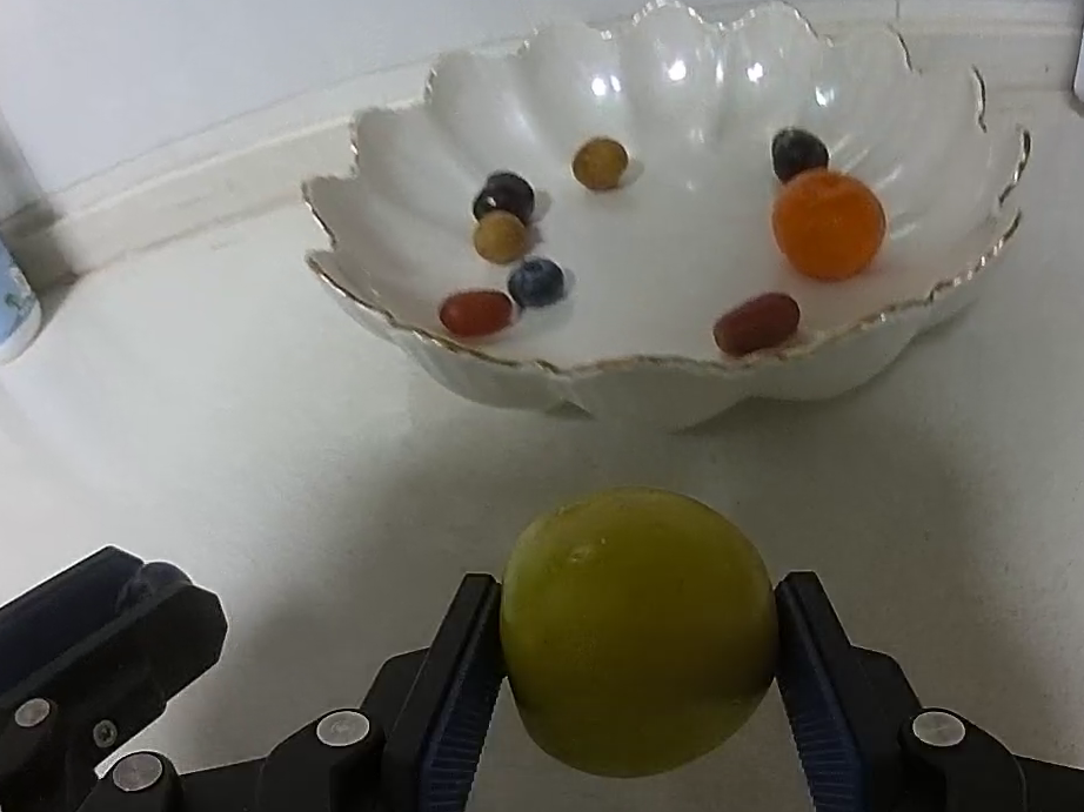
To place the orange fruit at (827,221) at the green fruit at (637,624), the robot would have to move it horizontally to the left in the image.
The orange fruit at (827,221), as compared with the white scalloped bowl at (657,259), is found further to the right in the image.
Pushing the orange fruit at (827,221) to the green fruit at (637,624) moves it, in depth from the camera, closer
Sliding the green fruit at (637,624) over to the orange fruit at (827,221) would move it in the image in this vertical direction: up.
the depth move for the white scalloped bowl at (657,259) to reach the green fruit at (637,624), relative to the camera, is closer
